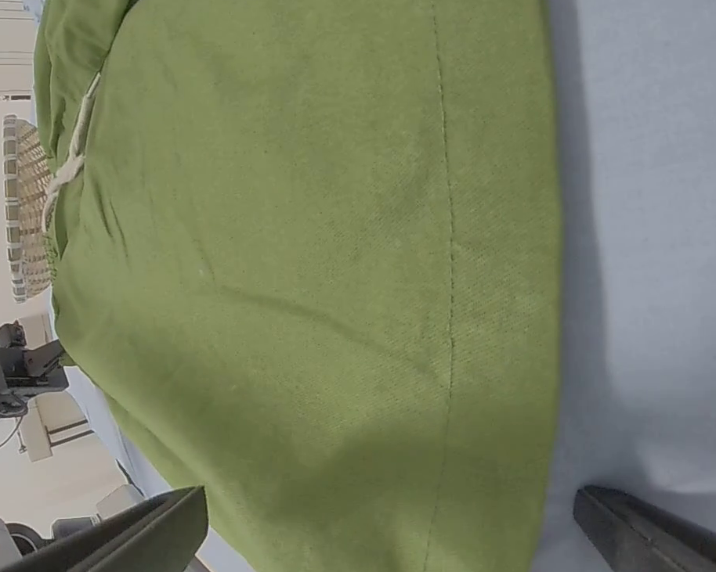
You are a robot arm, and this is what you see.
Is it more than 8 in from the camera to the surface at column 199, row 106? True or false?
False

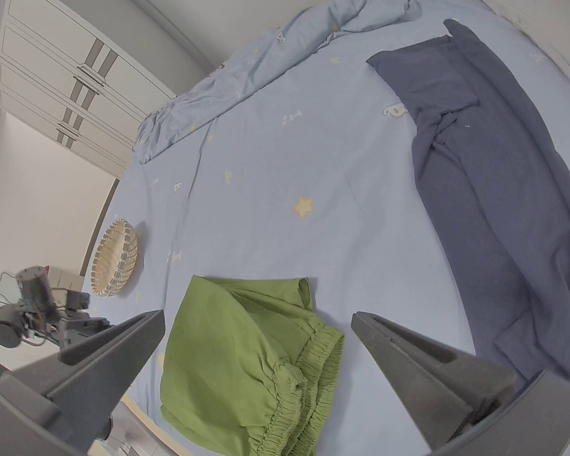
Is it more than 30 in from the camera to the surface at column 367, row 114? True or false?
False

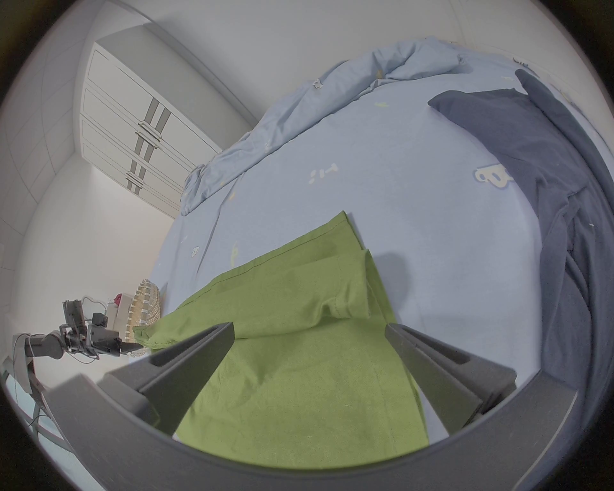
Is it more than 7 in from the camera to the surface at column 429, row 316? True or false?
False

